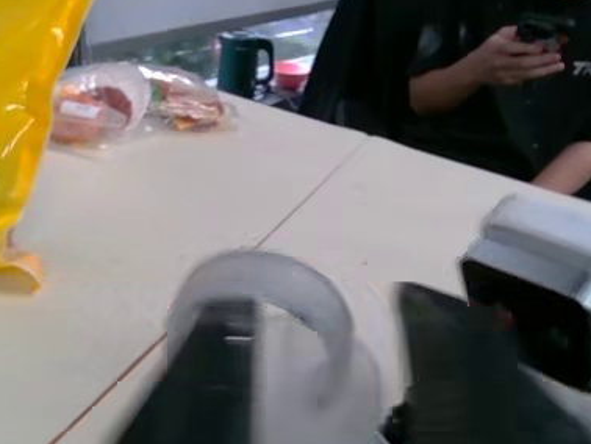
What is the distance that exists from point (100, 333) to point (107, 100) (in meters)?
0.325

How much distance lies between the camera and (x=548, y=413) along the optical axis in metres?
0.070

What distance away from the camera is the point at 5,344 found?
36.9cm

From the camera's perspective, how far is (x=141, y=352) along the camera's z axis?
38.5 centimetres

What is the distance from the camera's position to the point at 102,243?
1.568 ft

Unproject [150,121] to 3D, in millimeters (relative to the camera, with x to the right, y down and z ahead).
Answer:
(-156, -107, 664)

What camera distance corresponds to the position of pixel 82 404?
341 mm

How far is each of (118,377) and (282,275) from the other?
0.991 ft

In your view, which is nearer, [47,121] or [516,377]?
[516,377]

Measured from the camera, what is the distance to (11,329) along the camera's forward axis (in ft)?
1.250

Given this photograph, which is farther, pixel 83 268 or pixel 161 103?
pixel 161 103

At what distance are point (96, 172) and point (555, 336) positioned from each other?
1.624 ft

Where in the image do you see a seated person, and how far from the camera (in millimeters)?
[532,22], 964 millimeters

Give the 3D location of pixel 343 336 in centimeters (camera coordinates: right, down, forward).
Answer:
(0.7, 1.7, 9.3)

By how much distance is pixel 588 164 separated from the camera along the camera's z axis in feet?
3.296

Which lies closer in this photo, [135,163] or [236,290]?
[236,290]

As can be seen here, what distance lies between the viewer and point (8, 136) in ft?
1.357
